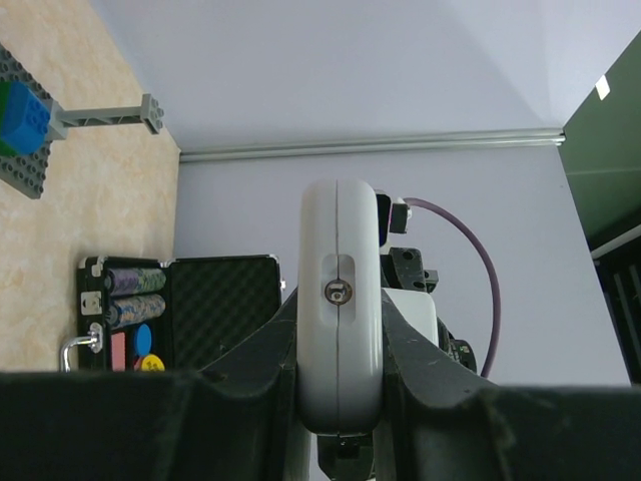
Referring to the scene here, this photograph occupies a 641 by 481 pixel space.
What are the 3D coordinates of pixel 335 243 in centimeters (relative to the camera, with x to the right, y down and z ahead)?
(0.3, 0.0, 8.6)

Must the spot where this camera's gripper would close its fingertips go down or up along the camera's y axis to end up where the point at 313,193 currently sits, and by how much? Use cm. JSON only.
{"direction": "up", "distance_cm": 2.9}

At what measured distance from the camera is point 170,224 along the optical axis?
36.37 inches

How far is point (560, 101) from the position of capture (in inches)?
37.17

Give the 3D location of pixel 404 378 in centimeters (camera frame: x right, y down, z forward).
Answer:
(1.5, 2.5, 7.9)

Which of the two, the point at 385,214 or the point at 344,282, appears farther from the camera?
the point at 385,214

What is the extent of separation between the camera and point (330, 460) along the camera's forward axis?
35.4cm

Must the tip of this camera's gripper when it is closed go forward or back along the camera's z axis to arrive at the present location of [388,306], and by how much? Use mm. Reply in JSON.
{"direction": "back", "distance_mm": 21}

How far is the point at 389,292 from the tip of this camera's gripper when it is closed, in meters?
0.088

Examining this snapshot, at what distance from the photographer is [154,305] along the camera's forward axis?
698 mm

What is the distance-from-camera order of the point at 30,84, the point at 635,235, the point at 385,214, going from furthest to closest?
the point at 635,235 → the point at 30,84 → the point at 385,214

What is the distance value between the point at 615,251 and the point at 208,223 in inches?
88.14

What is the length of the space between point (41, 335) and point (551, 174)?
106.2cm

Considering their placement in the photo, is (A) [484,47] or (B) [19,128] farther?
(A) [484,47]

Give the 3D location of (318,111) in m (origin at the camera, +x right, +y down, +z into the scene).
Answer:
(-0.003, -0.284, 0.956)

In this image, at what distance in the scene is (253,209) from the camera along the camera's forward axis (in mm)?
1024

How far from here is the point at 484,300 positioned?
3.069 feet

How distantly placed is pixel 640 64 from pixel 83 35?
1402 mm

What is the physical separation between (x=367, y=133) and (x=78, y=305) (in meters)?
0.722

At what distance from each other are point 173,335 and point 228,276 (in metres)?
0.140

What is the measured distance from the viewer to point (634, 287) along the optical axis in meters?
2.338

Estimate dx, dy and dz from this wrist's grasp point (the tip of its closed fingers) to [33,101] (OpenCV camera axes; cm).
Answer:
(-28.2, -15.2, 27.5)

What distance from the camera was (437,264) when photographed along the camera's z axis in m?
0.970

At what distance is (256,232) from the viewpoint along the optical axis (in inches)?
39.45

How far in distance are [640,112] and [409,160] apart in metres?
0.926

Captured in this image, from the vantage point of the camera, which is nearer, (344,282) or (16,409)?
(16,409)

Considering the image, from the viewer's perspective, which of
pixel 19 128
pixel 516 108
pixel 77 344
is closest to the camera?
pixel 19 128
